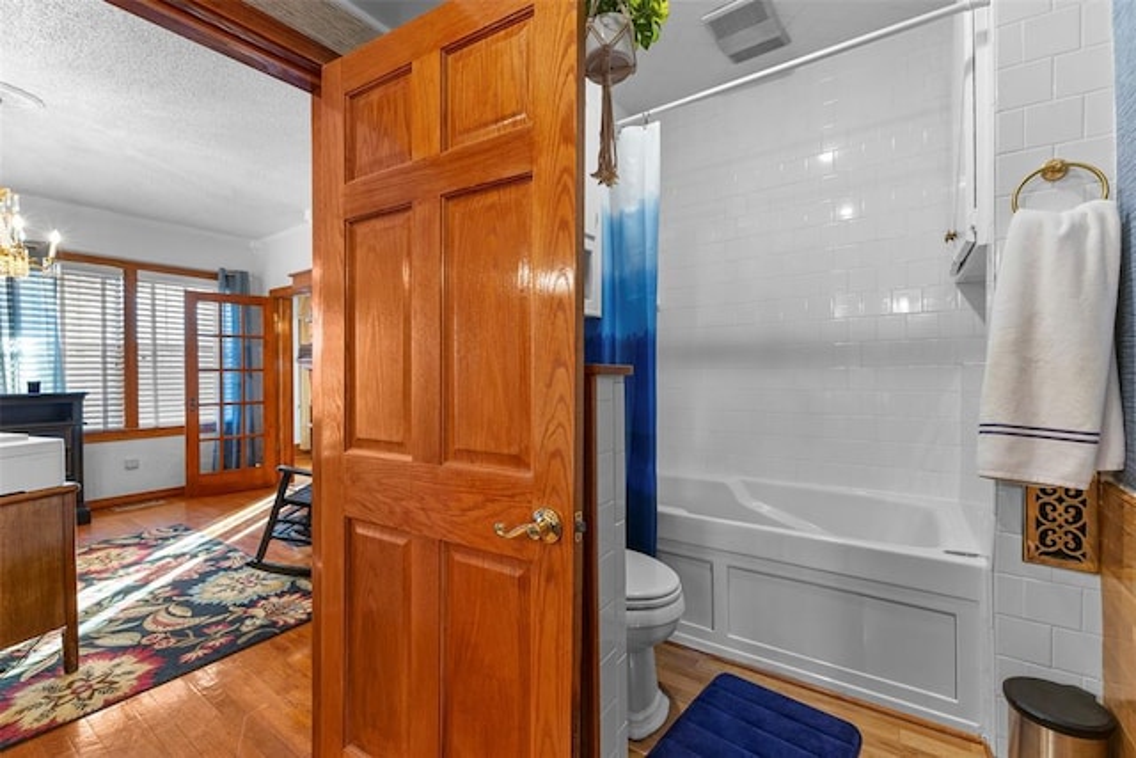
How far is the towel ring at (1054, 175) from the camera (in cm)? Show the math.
Endpoints: (1010, 197), (1109, 183)
Physical span ≈ 25.5 cm
Span in the image = √((1109 − 1010)² + (197 − 183)²) = 100 px
Focal length ≈ 500 px
Depth = focal length × physical span / span in the image = 500 × 25.5 / 100 = 127.5 cm
